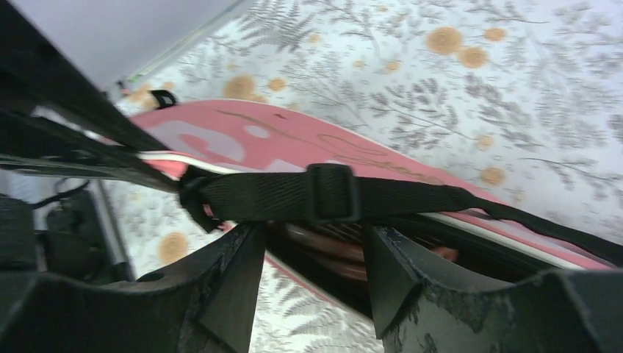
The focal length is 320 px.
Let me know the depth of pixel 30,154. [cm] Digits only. 11.9
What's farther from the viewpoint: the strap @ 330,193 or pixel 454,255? pixel 454,255
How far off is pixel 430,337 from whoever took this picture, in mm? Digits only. 62
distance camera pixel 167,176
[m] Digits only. 0.161
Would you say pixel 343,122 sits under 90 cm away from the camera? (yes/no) Yes.
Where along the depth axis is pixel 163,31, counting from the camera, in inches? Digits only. 21.0
